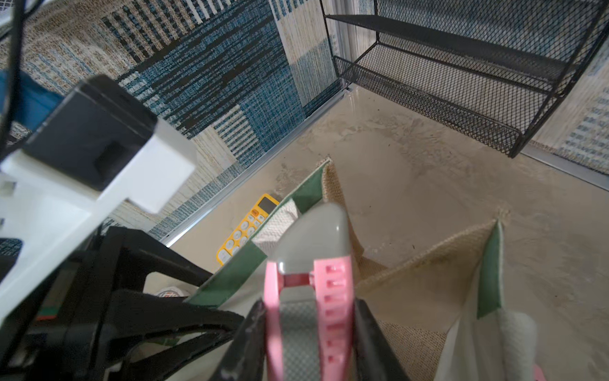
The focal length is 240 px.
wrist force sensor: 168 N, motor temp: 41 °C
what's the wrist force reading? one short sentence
The wrist force sensor reads 168 N.
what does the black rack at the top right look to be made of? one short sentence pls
It looks like black metal mesh.
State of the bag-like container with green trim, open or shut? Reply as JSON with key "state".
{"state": "open"}
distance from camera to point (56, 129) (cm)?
~7.8cm.
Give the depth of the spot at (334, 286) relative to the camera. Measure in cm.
~8.9cm.
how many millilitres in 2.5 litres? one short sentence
2.5 litres is 2500 millilitres.
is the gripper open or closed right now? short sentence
It's closed on a pink and grey item.
